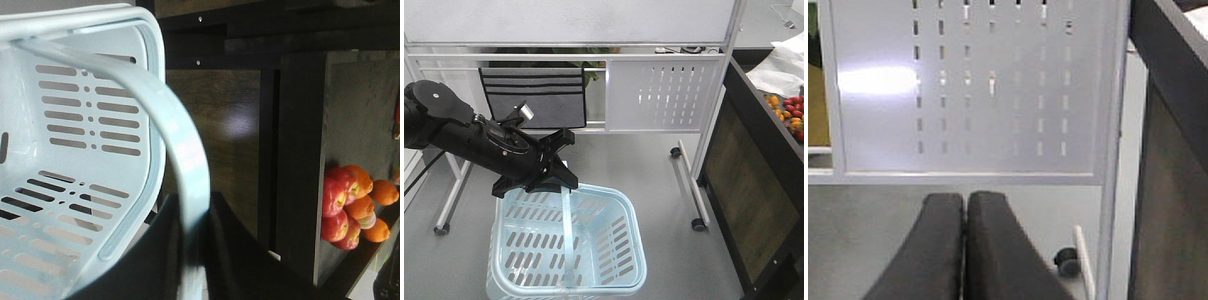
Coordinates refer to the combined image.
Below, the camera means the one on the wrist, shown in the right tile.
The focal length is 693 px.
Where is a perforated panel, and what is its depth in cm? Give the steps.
Pixel: (967, 70)
Edge pixels: (835, 75), (1101, 75)
Size in the image = 1101 - 835 = 266 px
Actual size ≈ 42.7 cm
Depth = focal length * actual size / size in the image = 693 * 42.7 / 266 = 111.2 cm
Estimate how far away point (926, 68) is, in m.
1.125
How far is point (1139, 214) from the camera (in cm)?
129.4
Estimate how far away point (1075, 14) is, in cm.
102.6
